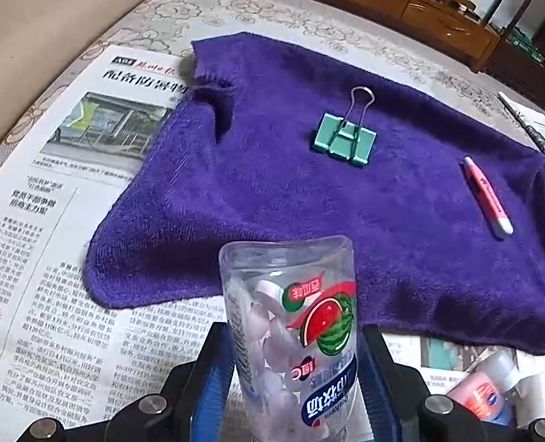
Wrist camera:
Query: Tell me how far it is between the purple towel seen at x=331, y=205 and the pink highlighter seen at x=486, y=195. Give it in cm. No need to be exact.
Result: roughly 15 cm
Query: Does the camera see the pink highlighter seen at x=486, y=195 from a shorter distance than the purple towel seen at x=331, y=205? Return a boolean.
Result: False
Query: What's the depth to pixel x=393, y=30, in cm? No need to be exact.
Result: It's 183 cm away.
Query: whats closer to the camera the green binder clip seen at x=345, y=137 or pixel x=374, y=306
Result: Pretty sure it's pixel x=374, y=306.
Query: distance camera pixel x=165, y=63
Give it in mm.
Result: Around 292 mm.
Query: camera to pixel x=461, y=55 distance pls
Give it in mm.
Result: 1869 mm or so.
